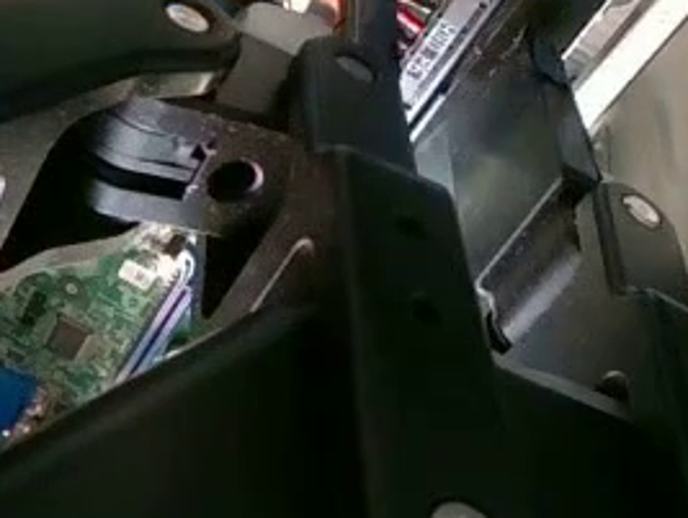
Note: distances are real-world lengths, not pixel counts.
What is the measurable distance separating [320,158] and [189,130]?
0.017m

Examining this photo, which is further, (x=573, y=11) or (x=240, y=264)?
(x=573, y=11)

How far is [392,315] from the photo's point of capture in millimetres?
82

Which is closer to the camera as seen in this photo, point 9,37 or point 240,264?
point 9,37

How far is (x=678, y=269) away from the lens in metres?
0.116

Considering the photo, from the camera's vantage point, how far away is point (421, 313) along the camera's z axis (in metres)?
0.084

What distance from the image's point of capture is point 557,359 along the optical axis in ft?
0.369

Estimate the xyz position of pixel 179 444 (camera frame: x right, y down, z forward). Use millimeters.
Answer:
(-11, 13, 73)

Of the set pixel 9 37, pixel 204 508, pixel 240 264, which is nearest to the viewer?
pixel 204 508

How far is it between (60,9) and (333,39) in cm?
3.3

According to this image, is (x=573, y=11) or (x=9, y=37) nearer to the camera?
(x=9, y=37)

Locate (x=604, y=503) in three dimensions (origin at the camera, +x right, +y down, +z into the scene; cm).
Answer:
(2.1, 2.0, 8.6)

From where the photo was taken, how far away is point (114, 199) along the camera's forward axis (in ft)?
0.364

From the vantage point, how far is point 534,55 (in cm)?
14.7

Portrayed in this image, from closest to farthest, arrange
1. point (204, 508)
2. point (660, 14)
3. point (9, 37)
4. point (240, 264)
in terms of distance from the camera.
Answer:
point (204, 508) → point (9, 37) → point (240, 264) → point (660, 14)

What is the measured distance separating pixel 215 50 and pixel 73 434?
0.161 ft

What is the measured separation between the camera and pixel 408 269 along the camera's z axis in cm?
8.7

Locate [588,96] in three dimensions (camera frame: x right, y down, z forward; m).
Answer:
(0.039, -0.026, 0.159)

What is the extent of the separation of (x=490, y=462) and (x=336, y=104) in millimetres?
47

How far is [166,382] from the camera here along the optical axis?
0.077 meters

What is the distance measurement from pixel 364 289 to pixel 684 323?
1.46 inches

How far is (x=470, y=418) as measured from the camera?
3.02 inches

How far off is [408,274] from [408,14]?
7.4 cm
